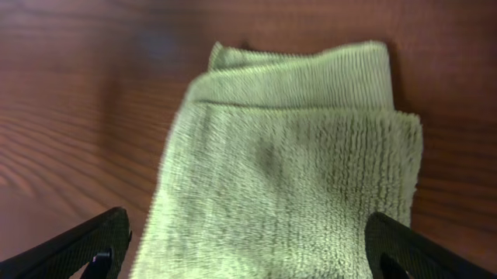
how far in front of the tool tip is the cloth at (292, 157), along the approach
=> 6.3 centimetres
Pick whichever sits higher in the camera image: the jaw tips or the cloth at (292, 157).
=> The cloth at (292, 157)
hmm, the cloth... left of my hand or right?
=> Right
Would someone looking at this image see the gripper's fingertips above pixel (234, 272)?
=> Yes
